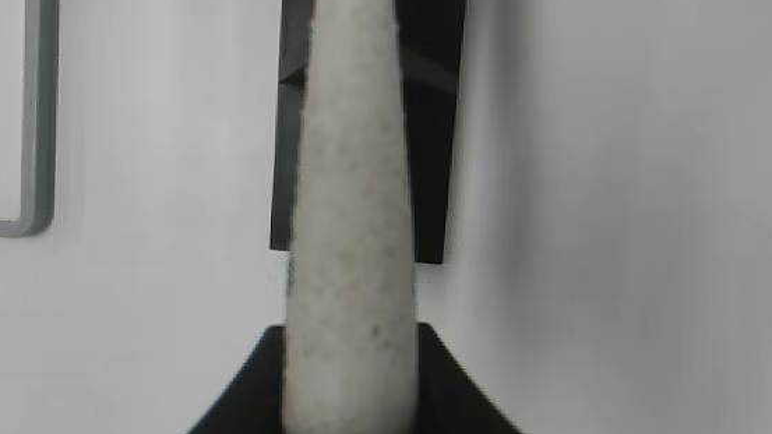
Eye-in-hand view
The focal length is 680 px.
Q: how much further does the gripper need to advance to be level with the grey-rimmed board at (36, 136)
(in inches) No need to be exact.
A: 8 inches along the approach axis.
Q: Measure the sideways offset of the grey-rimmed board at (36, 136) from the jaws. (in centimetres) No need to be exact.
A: Probably 13 centimetres left.
